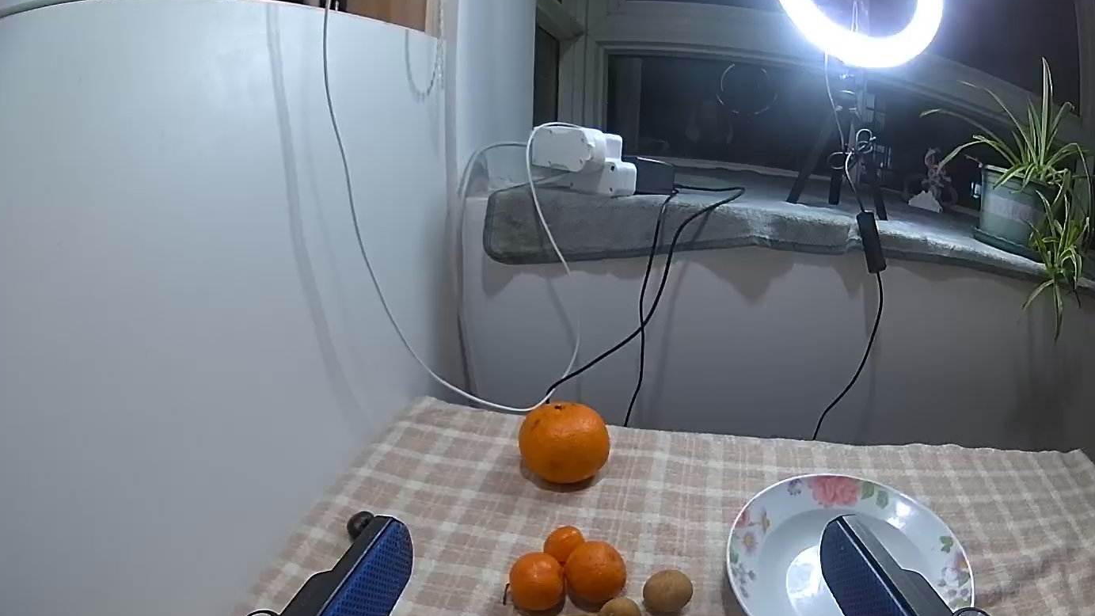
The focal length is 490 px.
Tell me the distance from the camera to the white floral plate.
12.4 inches

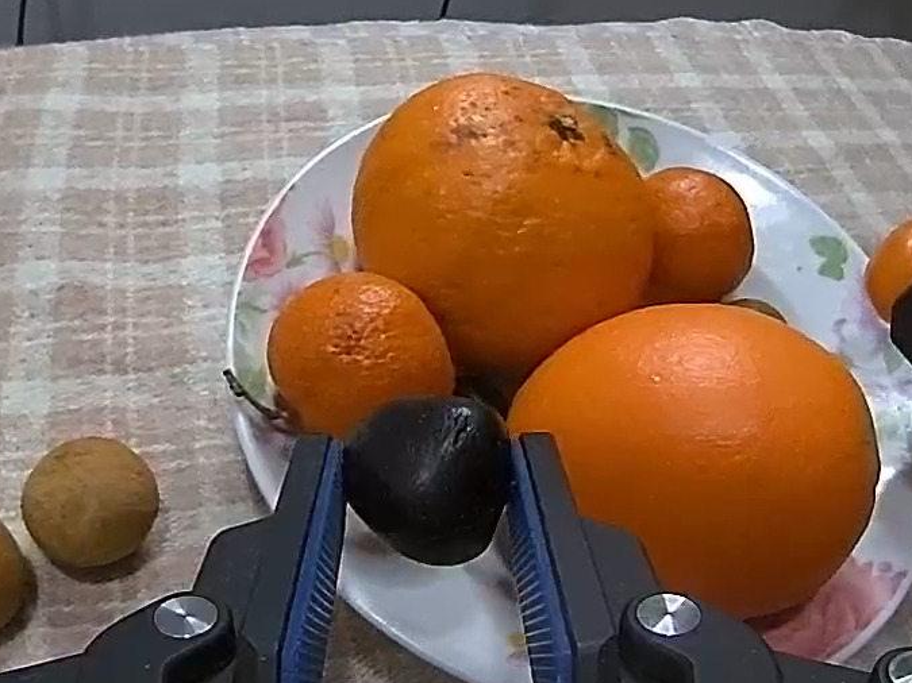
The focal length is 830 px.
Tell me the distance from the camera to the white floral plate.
5.6 inches

